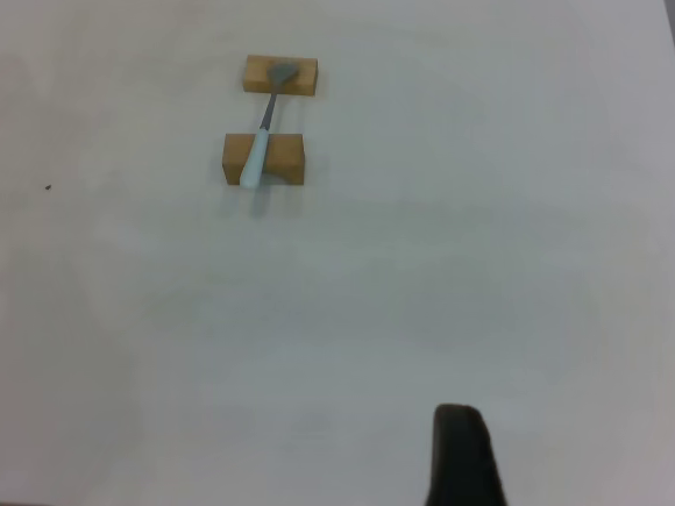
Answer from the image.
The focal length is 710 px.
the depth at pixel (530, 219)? 541 mm
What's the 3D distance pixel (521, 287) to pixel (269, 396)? 196 mm
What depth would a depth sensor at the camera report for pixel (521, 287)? 513 mm
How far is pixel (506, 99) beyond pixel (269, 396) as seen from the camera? 126 mm
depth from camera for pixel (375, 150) 572 mm
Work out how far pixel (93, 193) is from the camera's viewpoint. 550 mm
